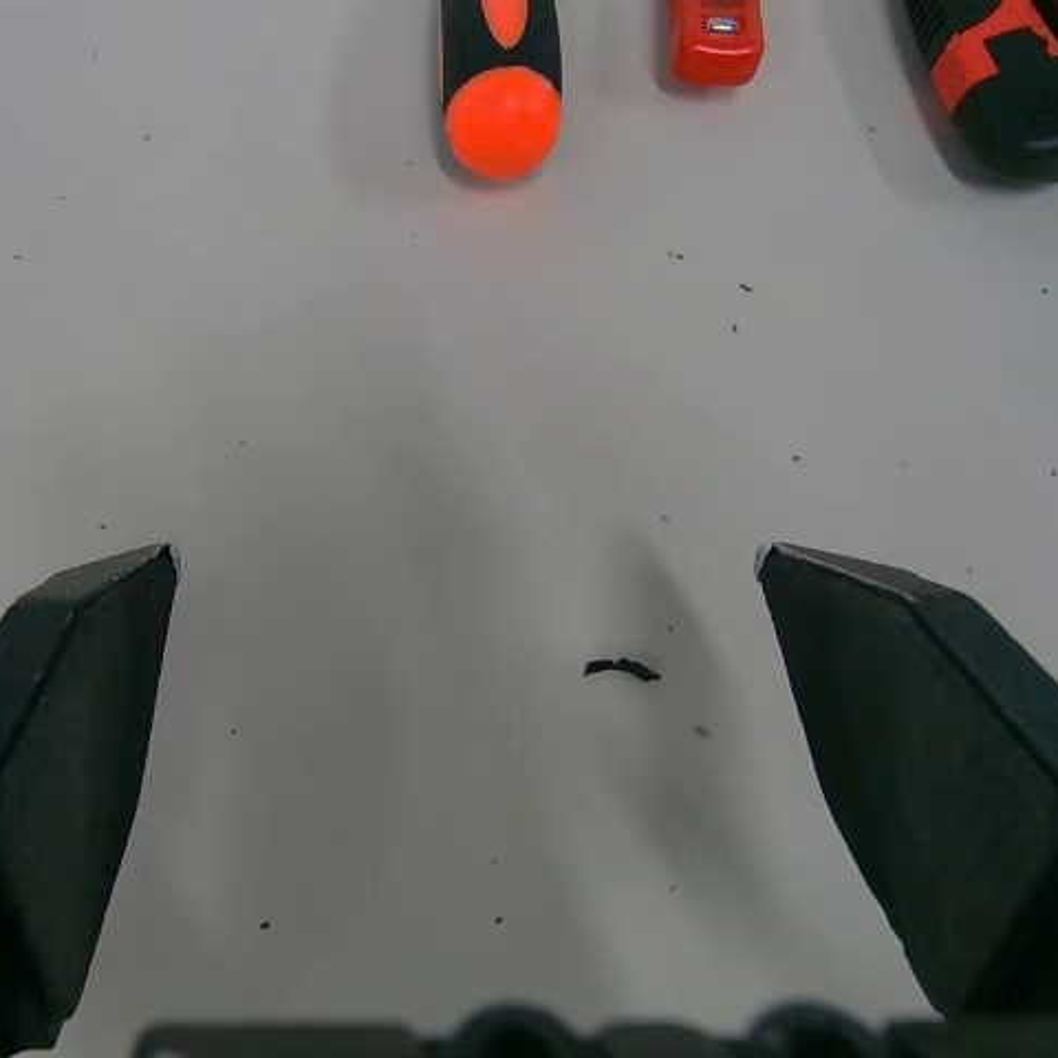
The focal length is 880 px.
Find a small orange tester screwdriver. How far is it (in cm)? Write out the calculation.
Pixel: (501, 56)
Endpoints: (441, 90), (560, 90)
Size in the image = 560 − 441 = 119 px
True size ≈ 2.2 cm
Distance = focal length × true size / size in the image = 880 × 2.2 / 119 = 16.3 cm
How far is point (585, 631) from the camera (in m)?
0.138
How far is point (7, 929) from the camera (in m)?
0.063
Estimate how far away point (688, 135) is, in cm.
16.9
